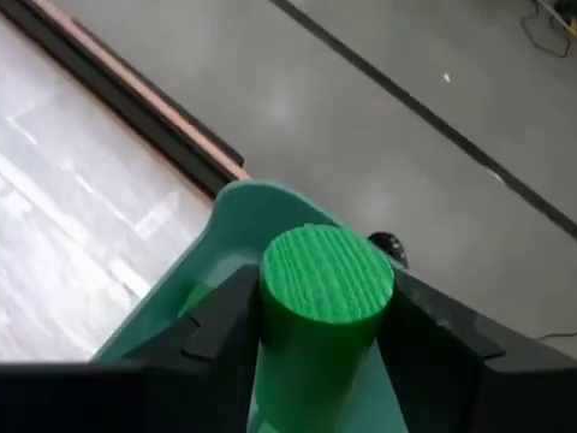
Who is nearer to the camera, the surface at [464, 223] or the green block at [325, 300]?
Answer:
the green block at [325, 300]
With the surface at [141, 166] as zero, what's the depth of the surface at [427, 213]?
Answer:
1.14 meters
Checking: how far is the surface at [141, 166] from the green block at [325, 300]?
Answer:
0.25 meters
